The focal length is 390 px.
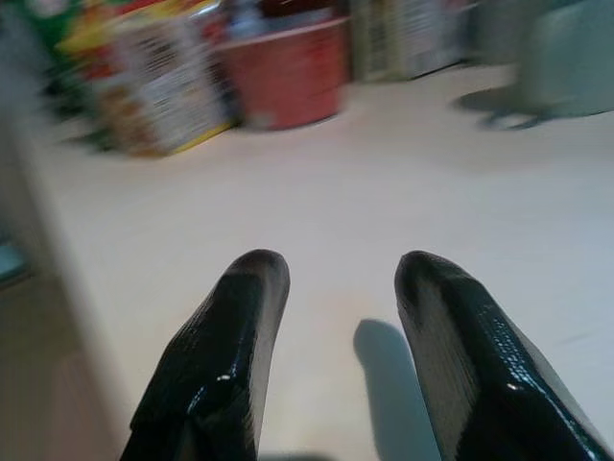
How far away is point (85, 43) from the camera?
342 mm

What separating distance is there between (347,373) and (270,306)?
46 millimetres

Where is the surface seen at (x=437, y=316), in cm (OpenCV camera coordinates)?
(2.5, 1.7, 7.7)

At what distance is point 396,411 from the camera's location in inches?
4.07

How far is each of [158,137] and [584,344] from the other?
36.7 centimetres

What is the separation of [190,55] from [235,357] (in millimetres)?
388

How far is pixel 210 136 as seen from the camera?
16.55 inches

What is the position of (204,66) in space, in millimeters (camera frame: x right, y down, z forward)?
(-108, -167, 396)

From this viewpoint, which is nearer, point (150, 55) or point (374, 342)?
point (374, 342)

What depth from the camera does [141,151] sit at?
392 mm

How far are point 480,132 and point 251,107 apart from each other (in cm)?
21.7

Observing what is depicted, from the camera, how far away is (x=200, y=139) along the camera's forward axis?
0.411 m

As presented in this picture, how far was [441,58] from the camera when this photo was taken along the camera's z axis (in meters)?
0.495

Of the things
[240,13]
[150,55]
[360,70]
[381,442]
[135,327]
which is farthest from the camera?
[360,70]

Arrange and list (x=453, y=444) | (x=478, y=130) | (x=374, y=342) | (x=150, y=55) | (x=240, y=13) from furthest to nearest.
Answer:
(x=240, y=13) > (x=150, y=55) > (x=478, y=130) > (x=374, y=342) > (x=453, y=444)

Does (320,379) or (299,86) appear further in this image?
(299,86)

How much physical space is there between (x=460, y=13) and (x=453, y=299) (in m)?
0.522

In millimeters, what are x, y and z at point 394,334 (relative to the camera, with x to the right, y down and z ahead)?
(27, 34, 127)

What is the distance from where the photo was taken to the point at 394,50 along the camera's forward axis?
1.540 feet

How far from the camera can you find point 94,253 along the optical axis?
22.3 cm

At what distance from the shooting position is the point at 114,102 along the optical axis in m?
0.367

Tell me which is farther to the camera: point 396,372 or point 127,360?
point 127,360

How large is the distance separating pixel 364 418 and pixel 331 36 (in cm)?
34.1
